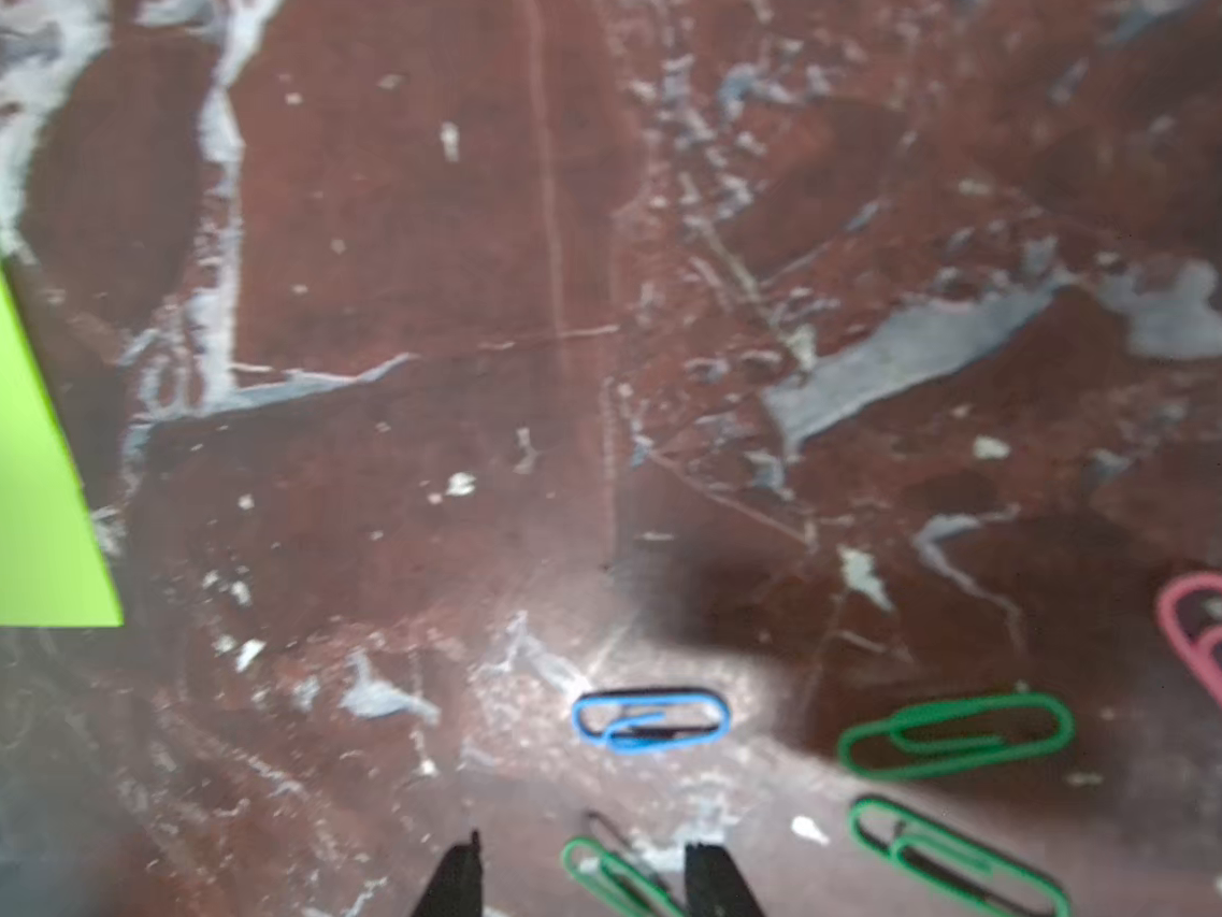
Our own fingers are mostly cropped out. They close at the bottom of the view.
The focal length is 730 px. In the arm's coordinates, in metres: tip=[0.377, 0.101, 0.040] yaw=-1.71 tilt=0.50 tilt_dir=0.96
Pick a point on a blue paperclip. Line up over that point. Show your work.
Blue paperclip: pixel (636, 733)
Where the gripper would land: (659, 759)
Gap right in the picture ≈ -0.005 m
Gap up in the picture ≈ 0.003 m
Picture right, in the arm's axes = (cos(yaw), sin(yaw)) = (cos(-1.71), sin(-1.71)) = (-0.139, -0.990)
Picture up, in the arm's axes = (-sin(yaw), cos(yaw)) = (0.990, -0.139)
Move = gap right × picture right + gap up × picture up = -0.005 × (-0.139, -0.990) + 0.003 × (0.990, -0.139) = (0.004, 0.005) m
New position = tip + move = (0.377, 0.101) + (0.004, 0.005) = (0.381, 0.106) m
Length of the move = √(0.004² + 0.005²) = 0.006 m
Lined up before the move (within 0.02 m)? 0.006 < 0.02, so yes
